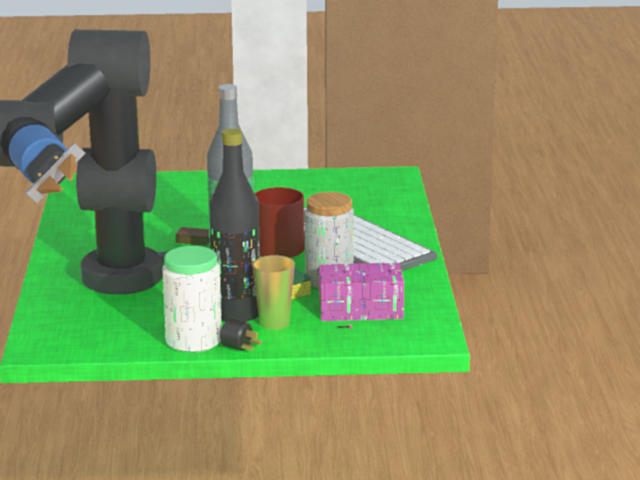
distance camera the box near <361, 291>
Depth: 268 cm.
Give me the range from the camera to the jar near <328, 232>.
275 cm, roughly.
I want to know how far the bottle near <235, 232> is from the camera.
Approximately 263 cm.
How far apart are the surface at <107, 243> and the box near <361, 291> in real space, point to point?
Approximately 43 cm.
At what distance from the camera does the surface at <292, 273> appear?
Close to 264 cm.
